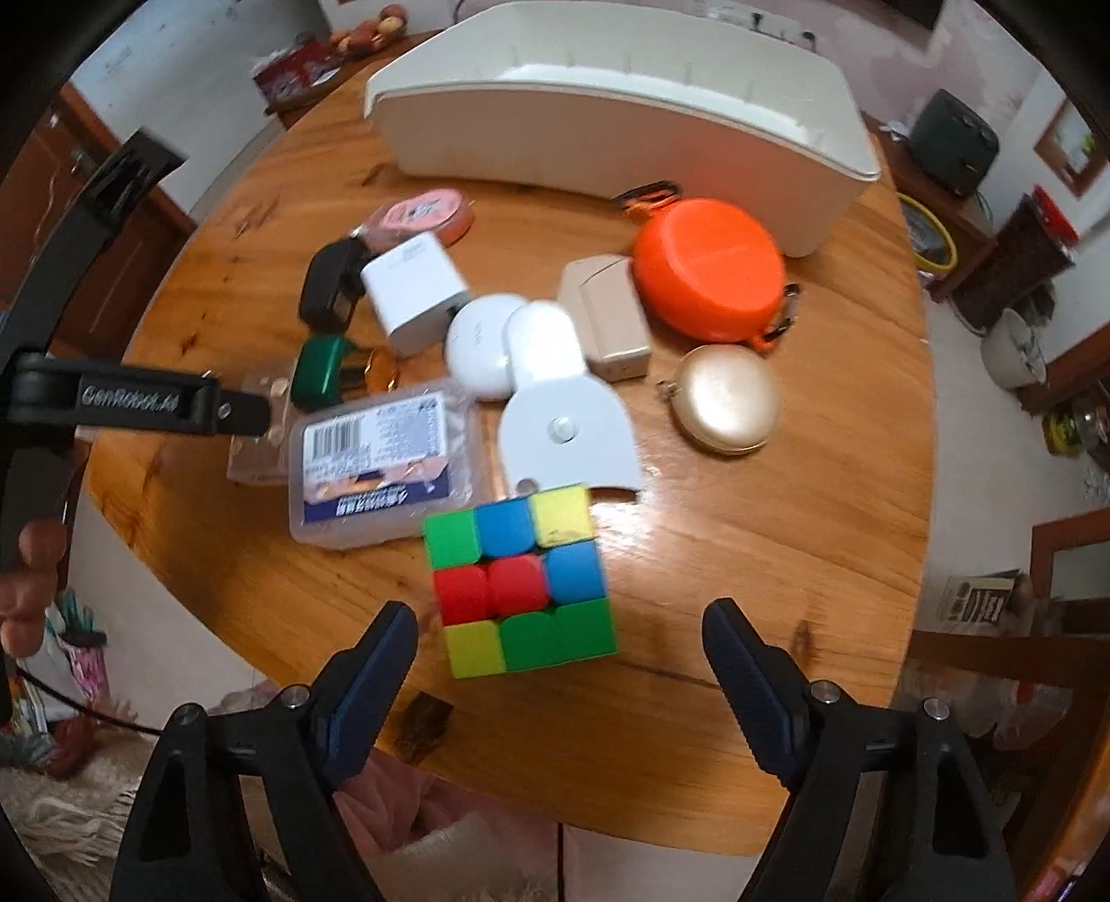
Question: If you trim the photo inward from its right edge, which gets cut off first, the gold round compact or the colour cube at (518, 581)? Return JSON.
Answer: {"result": "the gold round compact"}

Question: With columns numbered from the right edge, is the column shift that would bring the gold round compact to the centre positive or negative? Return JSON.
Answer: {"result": "positive"}

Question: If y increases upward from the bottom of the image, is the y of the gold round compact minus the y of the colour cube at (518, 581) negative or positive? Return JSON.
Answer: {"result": "positive"}

